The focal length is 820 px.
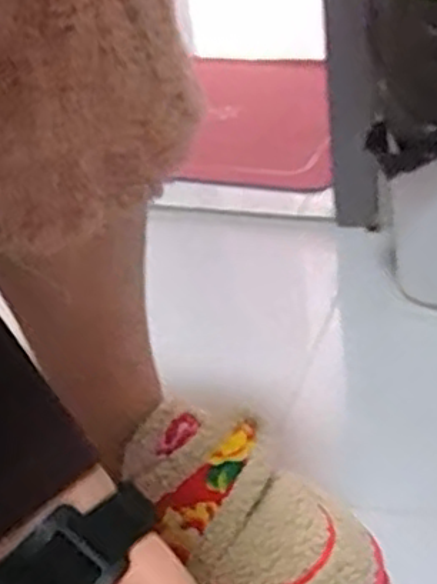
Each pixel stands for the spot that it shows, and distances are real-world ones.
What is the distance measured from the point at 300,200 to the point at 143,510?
0.638m

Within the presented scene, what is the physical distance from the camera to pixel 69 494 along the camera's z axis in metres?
0.309

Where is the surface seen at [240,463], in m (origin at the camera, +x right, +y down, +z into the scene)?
(0.013, 0.103, 0.487)

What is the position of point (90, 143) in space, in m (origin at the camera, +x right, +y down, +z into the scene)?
(-0.050, -0.058, 0.357)

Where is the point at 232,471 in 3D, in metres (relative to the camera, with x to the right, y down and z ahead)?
(0.007, 0.107, 0.482)

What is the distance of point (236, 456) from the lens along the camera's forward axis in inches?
19.39

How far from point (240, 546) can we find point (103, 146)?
9.41 inches

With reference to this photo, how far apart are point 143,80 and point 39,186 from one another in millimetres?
61

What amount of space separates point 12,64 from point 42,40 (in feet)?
0.046

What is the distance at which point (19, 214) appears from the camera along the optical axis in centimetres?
37.1

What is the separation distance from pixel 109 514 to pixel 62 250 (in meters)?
0.129

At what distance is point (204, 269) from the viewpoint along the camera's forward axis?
0.862 m

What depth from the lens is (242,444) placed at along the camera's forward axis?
0.503 meters

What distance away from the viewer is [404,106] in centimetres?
63.6

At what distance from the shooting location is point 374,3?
2.267 feet

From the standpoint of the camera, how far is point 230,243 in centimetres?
88.2

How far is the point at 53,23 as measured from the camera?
12.83 inches
